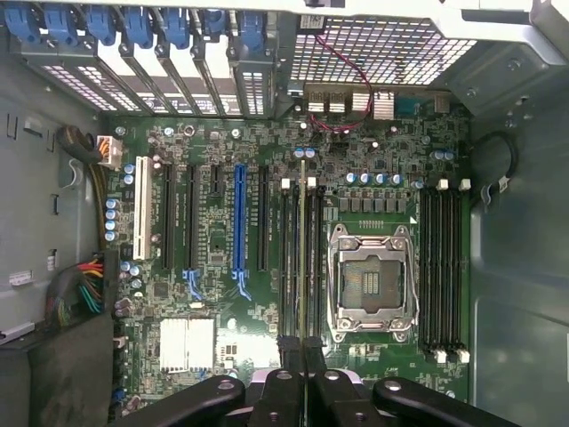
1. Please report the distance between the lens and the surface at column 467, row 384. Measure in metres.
Approximately 0.311 m.
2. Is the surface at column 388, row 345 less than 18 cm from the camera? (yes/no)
No.
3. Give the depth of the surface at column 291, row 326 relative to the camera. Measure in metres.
Approximately 0.302 m.
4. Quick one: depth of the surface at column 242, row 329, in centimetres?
Approximately 30.2 cm.
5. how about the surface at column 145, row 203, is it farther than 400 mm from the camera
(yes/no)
No.
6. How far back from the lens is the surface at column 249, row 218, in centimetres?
Approximately 30.5 cm.
